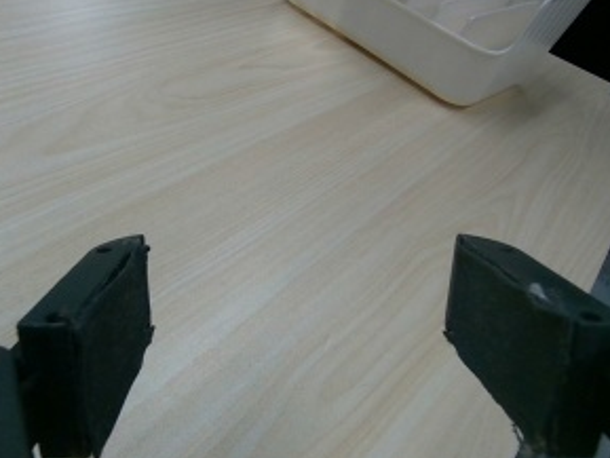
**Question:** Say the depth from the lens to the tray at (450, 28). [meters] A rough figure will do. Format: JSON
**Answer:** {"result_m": 0.36}

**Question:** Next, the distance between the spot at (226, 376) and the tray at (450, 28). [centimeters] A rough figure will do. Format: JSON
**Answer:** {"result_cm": 32}

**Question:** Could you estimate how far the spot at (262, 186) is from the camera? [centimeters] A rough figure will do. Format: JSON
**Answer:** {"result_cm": 25}

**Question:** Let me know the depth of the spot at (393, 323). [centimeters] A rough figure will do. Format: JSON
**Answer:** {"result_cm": 21}

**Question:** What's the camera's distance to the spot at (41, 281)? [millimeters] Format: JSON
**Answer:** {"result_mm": 175}

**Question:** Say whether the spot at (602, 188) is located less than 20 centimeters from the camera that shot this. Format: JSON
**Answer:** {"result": false}

